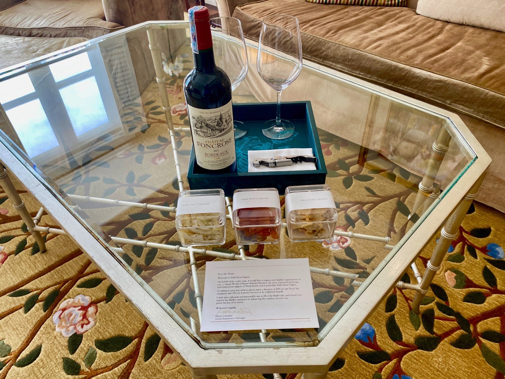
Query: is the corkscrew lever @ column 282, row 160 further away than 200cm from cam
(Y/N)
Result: N.
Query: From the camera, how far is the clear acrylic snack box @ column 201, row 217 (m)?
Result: 0.757m.
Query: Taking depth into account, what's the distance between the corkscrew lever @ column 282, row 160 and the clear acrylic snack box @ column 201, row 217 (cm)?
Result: 19.2cm.
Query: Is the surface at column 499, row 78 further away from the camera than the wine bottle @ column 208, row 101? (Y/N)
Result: Y.
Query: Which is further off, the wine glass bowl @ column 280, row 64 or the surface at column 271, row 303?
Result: The wine glass bowl @ column 280, row 64.
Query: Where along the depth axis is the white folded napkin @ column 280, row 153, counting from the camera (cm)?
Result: 88.9cm.
